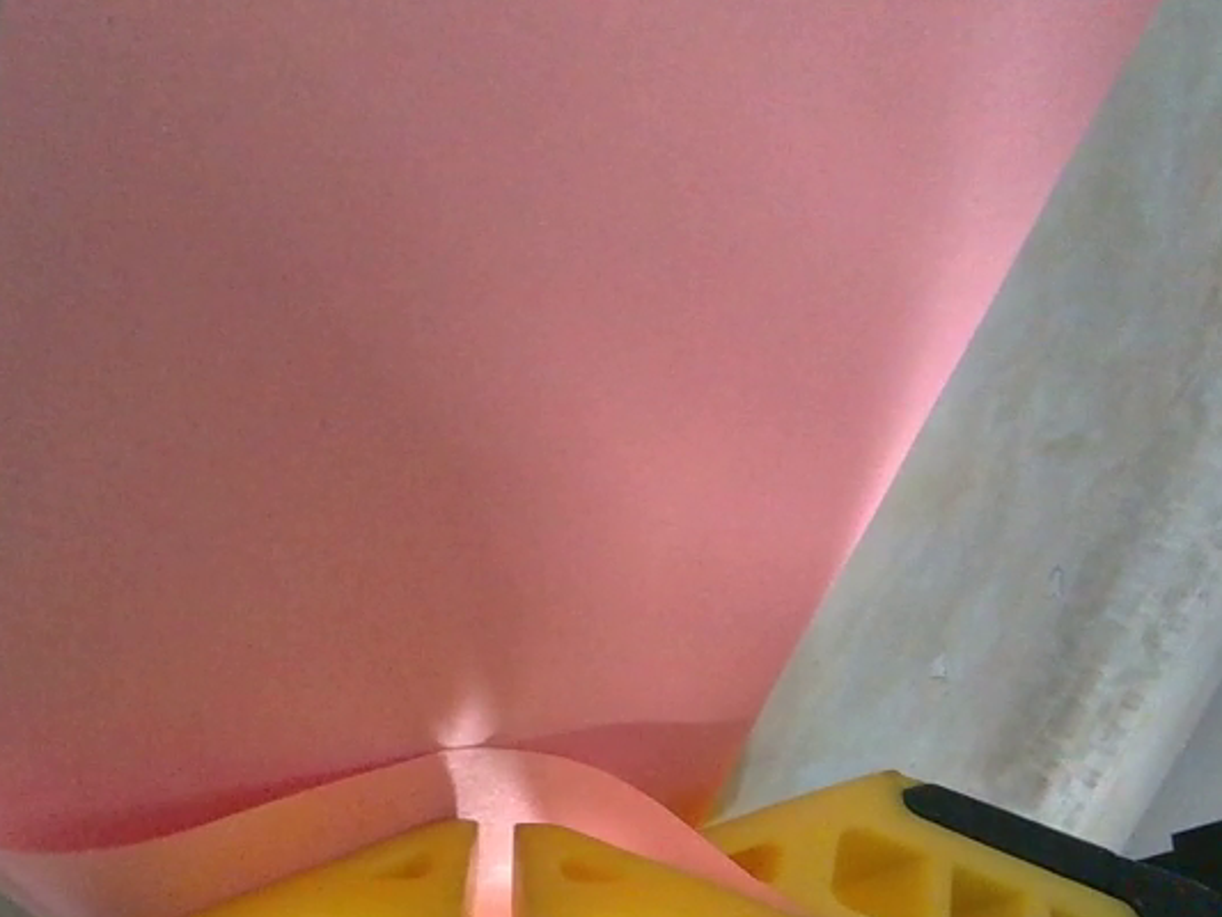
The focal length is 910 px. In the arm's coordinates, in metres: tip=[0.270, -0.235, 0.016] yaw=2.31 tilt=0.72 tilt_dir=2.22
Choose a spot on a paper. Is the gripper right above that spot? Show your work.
Paper: pixel (457, 370)
Where the gripper would land: (475, 848)
Error right in the picture ≈ -0.002 m
Error up in the picture ≈ 0.053 m
Picture right, in the arm's axes = (cos(yaw), sin(yaw)) = (cos(2.31), sin(2.31)) = (-0.674, 0.739)
Picture up, in the arm's axes = (-sin(yaw), cos(yaw)) = (-0.739, -0.674)
Move = error right · picture right + error up · picture up = -0.002 · (-0.674, 0.739) + 0.053 · (-0.739, -0.674) = (-0.038, -0.037) m
Goal = tip + move = (0.270, -0.235) + (-0.038, -0.037) = (0.232, -0.272) m
Distance to move = √((-0.038)² + (-0.037)²) = 0.053 m
Lined up (within 0.02 m)? 0.053 ≥ 0.02, so no
